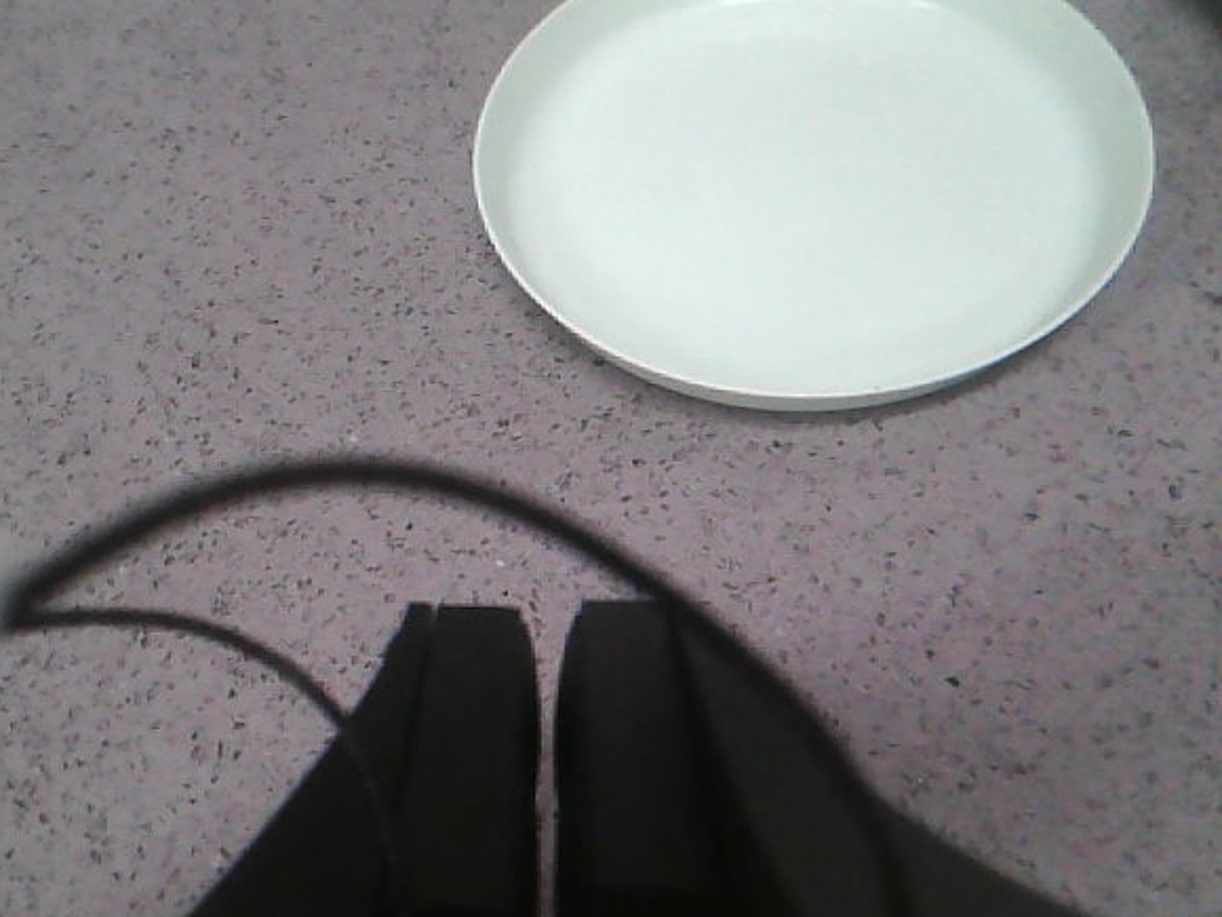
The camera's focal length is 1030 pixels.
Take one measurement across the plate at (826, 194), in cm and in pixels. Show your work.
Real size ~ 17.7 cm
Opposite edges: (477, 193), (1149, 193)
Apparent size = 1149 - 477 = 672 px
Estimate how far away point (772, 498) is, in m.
0.255
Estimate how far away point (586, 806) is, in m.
0.085
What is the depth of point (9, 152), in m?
0.361
